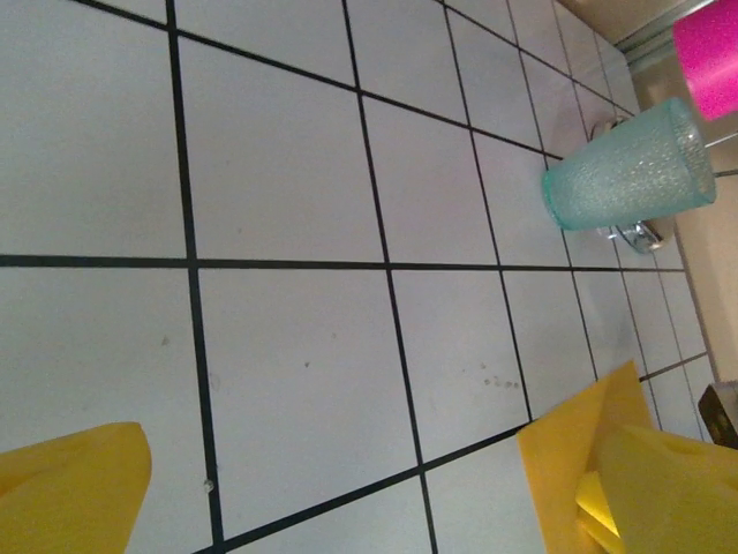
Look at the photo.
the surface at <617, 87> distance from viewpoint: 22 inches
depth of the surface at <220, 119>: 8 inches
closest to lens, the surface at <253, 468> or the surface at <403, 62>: The surface at <253, 468>
